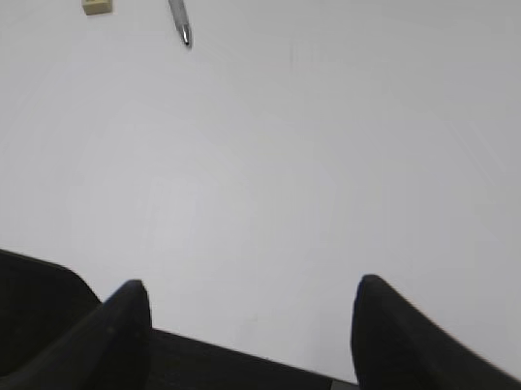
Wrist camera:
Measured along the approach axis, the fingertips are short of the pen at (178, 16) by 32 cm.
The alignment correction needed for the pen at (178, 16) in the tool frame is 6 cm left and 6 cm up.
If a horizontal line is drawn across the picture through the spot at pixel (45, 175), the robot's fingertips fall below it.
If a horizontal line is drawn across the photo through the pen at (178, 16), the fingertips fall below it.
